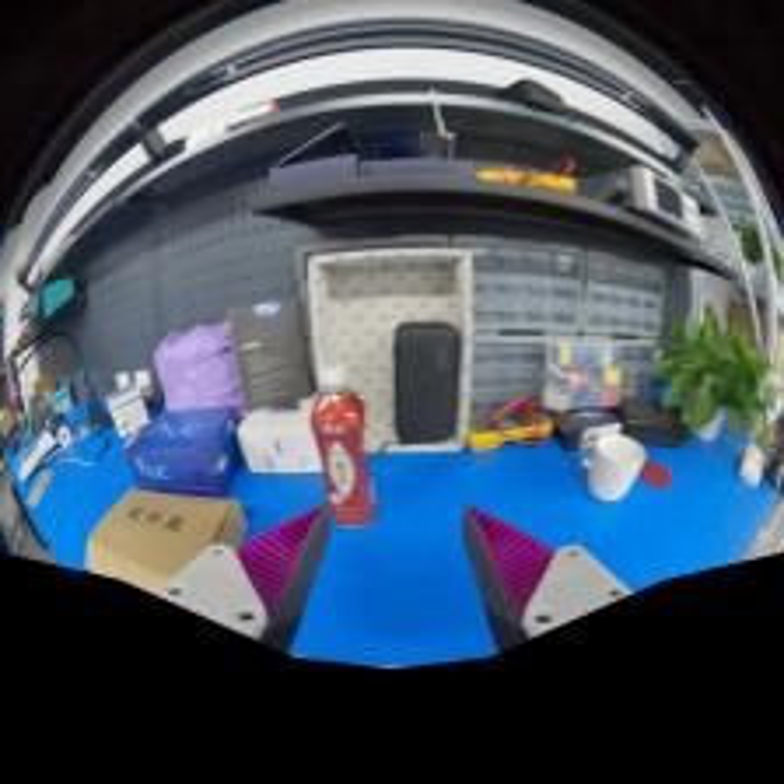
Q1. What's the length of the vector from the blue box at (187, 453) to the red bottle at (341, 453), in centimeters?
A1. Straight line: 26.2 centimeters.

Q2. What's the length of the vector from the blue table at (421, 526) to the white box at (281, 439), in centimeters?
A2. Straight line: 26.8 centimeters.

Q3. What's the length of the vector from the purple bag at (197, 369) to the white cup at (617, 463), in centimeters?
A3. Straight line: 74.1 centimeters.

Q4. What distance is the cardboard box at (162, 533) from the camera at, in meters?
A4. About 0.265 meters from the camera.

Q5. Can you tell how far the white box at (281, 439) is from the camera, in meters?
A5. Looks like 0.487 meters.

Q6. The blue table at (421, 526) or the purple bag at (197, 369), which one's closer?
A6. The blue table, by the look of it.

